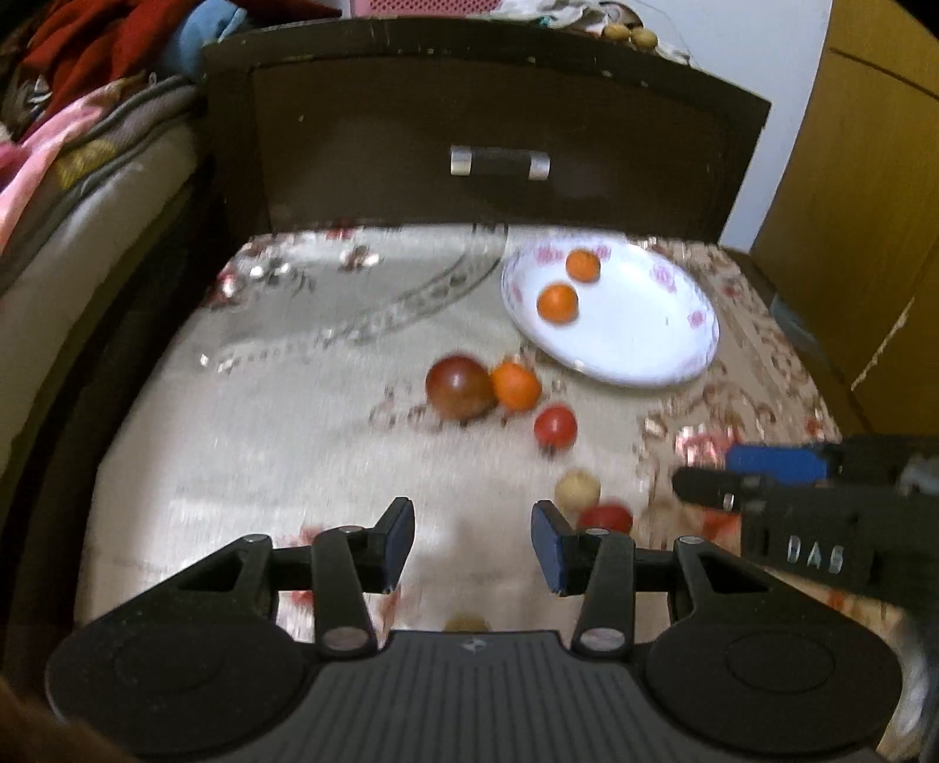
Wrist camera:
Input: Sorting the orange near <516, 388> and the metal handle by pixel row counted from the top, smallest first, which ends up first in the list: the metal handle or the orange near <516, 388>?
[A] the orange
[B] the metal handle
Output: [B]
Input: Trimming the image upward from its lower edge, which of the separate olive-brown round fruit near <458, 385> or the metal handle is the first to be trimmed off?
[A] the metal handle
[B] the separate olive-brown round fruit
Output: [B]
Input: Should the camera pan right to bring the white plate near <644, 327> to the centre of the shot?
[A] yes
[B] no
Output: [A]
